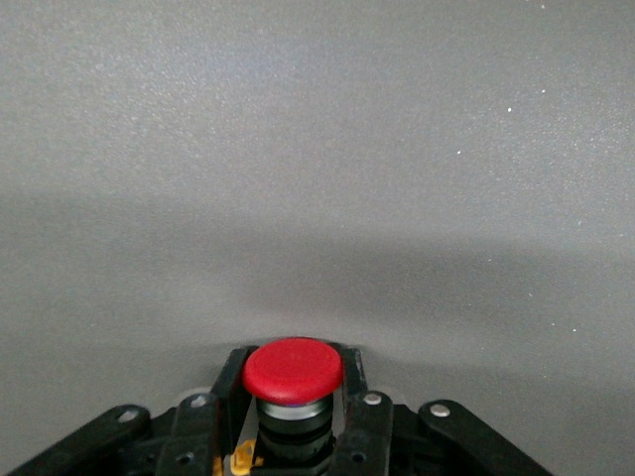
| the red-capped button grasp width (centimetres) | 3.6 |
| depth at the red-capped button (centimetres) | 14.0 |
